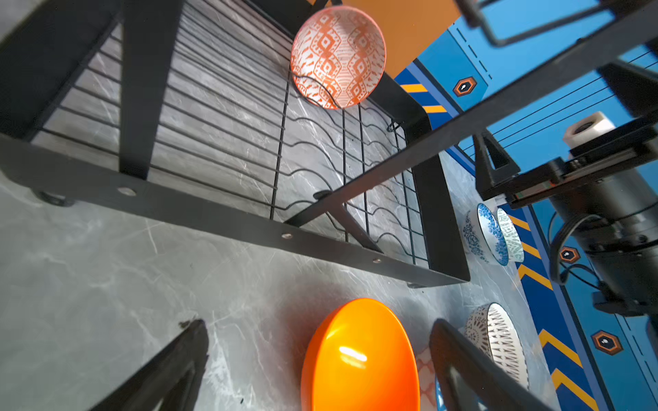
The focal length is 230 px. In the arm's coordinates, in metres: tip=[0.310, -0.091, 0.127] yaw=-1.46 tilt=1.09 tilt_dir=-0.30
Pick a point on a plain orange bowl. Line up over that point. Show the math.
Plain orange bowl: pixel (360, 373)
Where the gripper would land: (226, 333)
Offset right in the picture ≈ 0.120 m
Offset up in the picture ≈ -0.031 m
Picture right, in the arm's axes = (cos(yaw), sin(yaw)) = (cos(-1.46), sin(-1.46)) = (0.111, -0.994)
Picture up, in the arm's axes = (-sin(yaw), cos(yaw)) = (0.994, 0.111)
Move = offset right × picture right + offset up × picture up = 0.120 × (0.111, -0.994) + (-0.031) × (0.994, 0.111) = (-0.017, -0.123) m
New position = tip + move = (0.310, -0.091) + (-0.017, -0.123) = (0.293, -0.214) m
Length of the move = √((-0.017)² + (-0.123)²) = 0.124 m
Lined up before the move (within 0.02 m)? 0.124 ≥ 0.02, so no
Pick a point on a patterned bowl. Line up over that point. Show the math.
Patterned bowl: pixel (339, 47)
Where the gripper would land: (226, 333)
Offset right in the picture ≈ 0.061 m
Offset up in the picture ≈ 0.295 m
Picture right, in the arm's axes = (cos(yaw), sin(yaw)) = (cos(-1.46), sin(-1.46)) = (0.111, -0.994)
Picture up, in the arm's axes = (-sin(yaw), cos(yaw)) = (0.994, 0.111)
Move = offset right × picture right + offset up × picture up = 0.061 × (0.111, -0.994) + 0.295 × (0.994, 0.111) = (0.300, -0.028) m
New position = tip + move = (0.310, -0.091) + (0.300, -0.028) = (0.610, -0.119) m
Length of the move = √(0.300² + (-0.028)²) = 0.301 m
Lined up before the move (within 0.02 m)? 0.301 ≥ 0.02, so no
